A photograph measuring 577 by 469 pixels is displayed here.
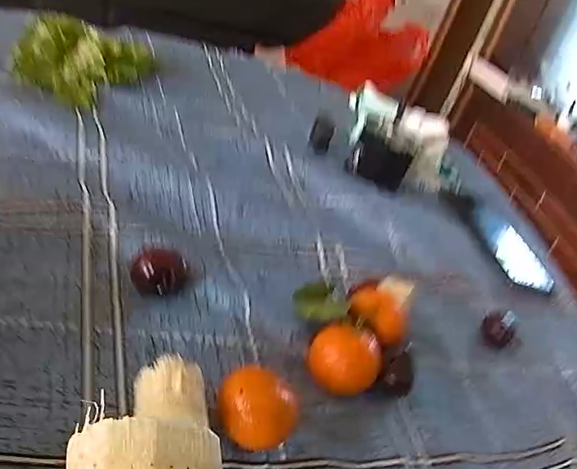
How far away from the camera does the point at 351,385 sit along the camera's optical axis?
9.18 inches

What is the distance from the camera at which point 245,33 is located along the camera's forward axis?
4.705 feet

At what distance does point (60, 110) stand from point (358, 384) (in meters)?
0.295

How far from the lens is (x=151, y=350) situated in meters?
0.212

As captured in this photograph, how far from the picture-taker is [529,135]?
46.33 inches

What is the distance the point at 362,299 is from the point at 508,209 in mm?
423

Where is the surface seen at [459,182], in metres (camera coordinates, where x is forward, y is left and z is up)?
(0.600, -0.213, 0.072)

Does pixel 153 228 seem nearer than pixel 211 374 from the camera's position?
No

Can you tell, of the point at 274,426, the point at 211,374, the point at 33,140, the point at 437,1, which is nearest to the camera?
the point at 274,426

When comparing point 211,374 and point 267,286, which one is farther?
point 267,286

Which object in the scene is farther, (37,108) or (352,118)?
(352,118)

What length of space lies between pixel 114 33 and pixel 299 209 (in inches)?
14.94

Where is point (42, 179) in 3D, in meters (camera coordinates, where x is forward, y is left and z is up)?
(0.278, 0.144, 0.038)

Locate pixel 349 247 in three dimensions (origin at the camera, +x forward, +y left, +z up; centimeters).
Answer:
(35.6, -4.3, -0.8)

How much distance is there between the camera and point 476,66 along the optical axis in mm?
1350

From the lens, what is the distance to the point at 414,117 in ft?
1.628

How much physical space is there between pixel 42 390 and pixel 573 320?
0.480 metres

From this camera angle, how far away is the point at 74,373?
18.5cm

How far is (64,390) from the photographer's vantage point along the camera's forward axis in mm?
177

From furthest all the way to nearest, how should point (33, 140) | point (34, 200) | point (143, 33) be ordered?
point (143, 33) > point (33, 140) > point (34, 200)

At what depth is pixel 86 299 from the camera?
22.0 cm

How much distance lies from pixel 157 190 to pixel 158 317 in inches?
4.31

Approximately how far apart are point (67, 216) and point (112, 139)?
0.341 feet
